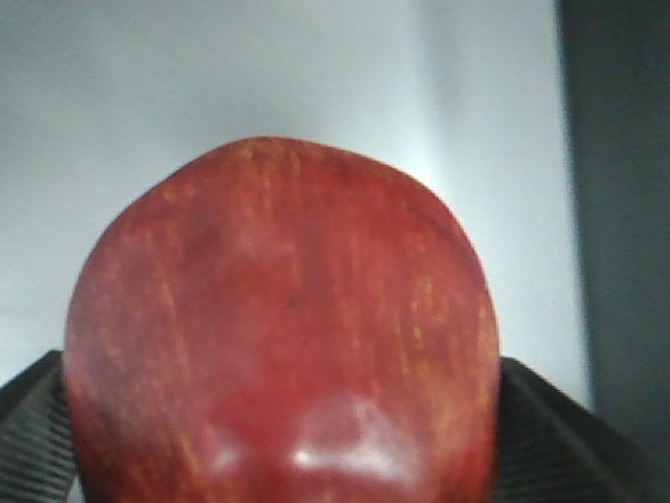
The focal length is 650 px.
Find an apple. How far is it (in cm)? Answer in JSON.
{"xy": [281, 350], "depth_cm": 8.7}
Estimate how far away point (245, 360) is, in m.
0.087
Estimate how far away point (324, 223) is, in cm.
9.6
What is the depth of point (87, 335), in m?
0.101
